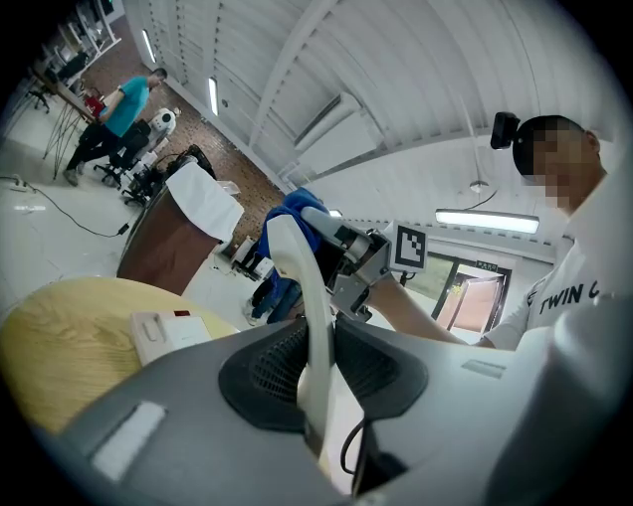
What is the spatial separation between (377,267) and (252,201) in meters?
4.313

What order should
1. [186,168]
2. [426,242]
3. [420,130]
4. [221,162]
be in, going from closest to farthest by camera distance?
[426,242]
[186,168]
[420,130]
[221,162]

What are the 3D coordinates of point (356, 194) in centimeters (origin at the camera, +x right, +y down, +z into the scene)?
(85.1, -124.1, 297.3)

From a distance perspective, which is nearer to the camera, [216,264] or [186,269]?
[186,269]

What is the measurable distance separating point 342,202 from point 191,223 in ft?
11.145

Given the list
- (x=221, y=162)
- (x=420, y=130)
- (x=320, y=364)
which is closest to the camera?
(x=320, y=364)

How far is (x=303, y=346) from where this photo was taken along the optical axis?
0.300 ft

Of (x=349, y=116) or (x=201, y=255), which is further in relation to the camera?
(x=349, y=116)

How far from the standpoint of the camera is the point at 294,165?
2958mm

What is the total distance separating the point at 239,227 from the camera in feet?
12.254

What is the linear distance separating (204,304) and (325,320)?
82.18 inches

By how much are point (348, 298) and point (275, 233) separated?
13.7 centimetres

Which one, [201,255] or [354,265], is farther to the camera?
[201,255]

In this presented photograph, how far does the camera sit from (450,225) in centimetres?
194.2

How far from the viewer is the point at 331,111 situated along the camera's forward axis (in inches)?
52.55

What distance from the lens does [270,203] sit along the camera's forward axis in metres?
4.086

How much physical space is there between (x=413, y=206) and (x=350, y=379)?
2.838 m

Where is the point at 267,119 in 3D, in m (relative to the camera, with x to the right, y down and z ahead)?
(-1.036, -2.762, 2.392)

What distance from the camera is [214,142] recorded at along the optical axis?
116.82 inches

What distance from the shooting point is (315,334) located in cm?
9.5

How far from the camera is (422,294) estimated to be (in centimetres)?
225.8

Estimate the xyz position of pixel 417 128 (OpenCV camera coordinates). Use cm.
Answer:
(112.3, -137.8, 116.6)

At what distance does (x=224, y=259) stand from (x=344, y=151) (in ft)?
10.554
